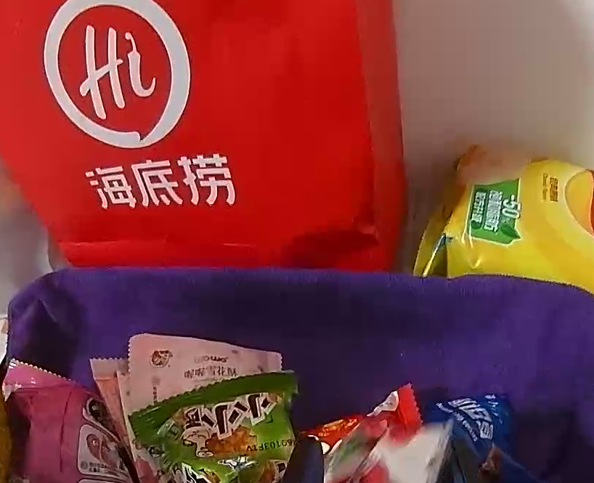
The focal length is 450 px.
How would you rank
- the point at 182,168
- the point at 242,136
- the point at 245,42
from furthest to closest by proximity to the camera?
1. the point at 182,168
2. the point at 242,136
3. the point at 245,42

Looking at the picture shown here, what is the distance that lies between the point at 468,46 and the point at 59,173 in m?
0.245

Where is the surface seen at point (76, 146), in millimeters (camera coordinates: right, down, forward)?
(-120, -56, 220)

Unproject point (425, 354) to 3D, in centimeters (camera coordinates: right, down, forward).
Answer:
(6.0, 5.3, 20.0)

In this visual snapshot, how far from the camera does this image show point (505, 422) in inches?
6.37

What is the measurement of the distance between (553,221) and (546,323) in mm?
65

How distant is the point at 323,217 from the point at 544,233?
114 mm

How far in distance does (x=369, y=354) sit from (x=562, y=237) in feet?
0.387

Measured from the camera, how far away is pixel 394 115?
239mm

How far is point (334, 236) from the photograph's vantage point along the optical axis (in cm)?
21.2

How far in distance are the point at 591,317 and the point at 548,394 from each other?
0.136 ft

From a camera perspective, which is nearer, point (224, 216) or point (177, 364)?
point (177, 364)

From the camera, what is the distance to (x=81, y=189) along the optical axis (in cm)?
24.2

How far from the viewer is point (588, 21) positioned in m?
0.198

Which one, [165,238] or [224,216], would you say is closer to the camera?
[224,216]

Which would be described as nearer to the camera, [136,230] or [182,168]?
[182,168]

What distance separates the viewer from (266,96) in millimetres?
173

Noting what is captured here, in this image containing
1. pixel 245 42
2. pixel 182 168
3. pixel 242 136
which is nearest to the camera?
pixel 245 42

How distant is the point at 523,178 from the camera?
23.1 cm

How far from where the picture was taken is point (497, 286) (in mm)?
195

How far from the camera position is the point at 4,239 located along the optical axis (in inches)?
11.20

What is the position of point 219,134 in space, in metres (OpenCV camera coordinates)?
(-0.035, -0.047, 0.193)

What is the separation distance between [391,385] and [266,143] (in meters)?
0.122
